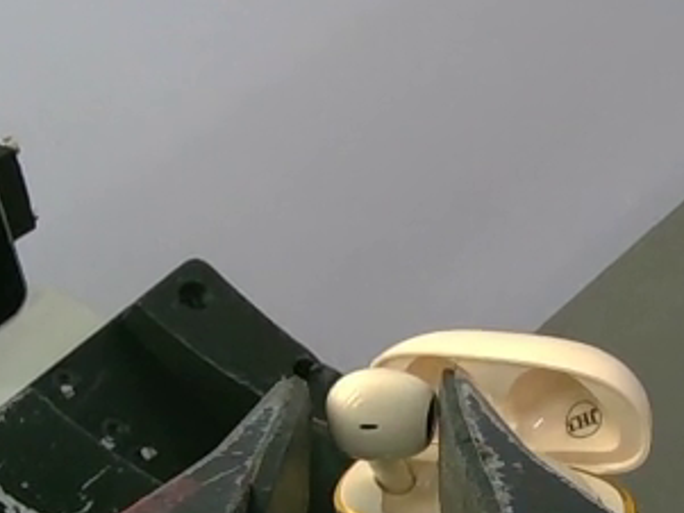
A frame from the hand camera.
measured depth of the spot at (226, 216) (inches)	26.1
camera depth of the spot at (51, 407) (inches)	7.1
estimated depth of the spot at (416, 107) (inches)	27.7
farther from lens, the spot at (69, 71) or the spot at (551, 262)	spot at (551, 262)
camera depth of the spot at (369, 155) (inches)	27.4
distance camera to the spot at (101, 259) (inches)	25.0
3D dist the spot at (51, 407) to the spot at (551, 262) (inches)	25.1
